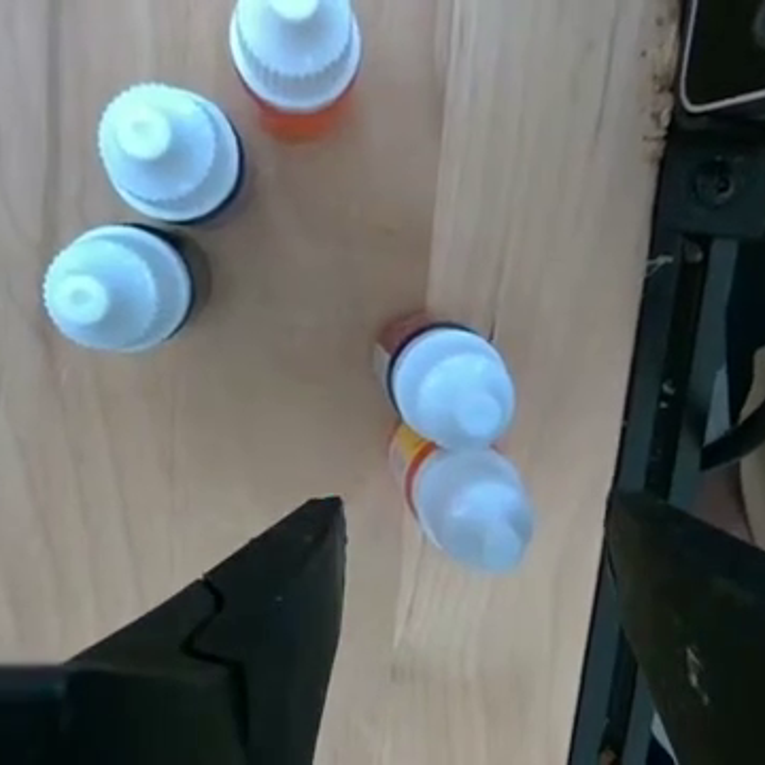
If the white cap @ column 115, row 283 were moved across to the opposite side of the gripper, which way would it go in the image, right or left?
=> Right
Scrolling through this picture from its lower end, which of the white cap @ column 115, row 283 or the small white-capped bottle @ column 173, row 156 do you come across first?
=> The white cap
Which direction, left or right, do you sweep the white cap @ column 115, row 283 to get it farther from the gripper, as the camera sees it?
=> Left
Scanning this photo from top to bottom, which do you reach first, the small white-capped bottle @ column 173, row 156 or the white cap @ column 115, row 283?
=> The small white-capped bottle
